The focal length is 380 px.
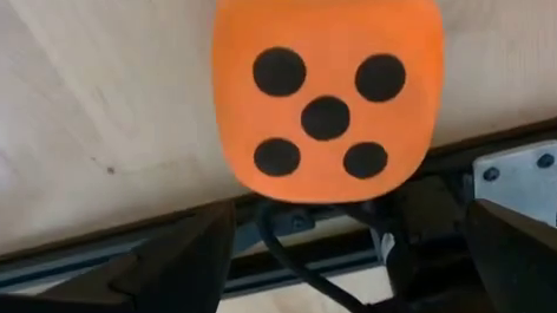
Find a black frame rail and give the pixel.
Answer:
[286,247]

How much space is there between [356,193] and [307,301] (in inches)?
7.23

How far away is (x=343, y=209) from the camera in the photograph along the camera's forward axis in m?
0.216

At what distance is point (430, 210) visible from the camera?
216mm

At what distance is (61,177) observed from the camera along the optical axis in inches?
9.86

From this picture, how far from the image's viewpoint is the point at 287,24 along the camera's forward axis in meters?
0.114

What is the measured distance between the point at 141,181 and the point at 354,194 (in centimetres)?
15.7

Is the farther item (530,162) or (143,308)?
(530,162)

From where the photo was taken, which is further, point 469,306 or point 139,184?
point 139,184

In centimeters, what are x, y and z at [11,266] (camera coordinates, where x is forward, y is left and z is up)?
(28.4, 18.6, -7.7)

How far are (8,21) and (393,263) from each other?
238mm

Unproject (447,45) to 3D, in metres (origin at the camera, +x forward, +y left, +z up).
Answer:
(0.191, -0.089, 0.058)

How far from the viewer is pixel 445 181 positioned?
21.1cm

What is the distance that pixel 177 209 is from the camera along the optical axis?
0.863 feet

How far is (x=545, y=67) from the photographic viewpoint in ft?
0.642

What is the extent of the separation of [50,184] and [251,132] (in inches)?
7.20

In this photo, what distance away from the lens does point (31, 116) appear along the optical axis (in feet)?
0.742

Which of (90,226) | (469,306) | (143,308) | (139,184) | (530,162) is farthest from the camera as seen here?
(90,226)
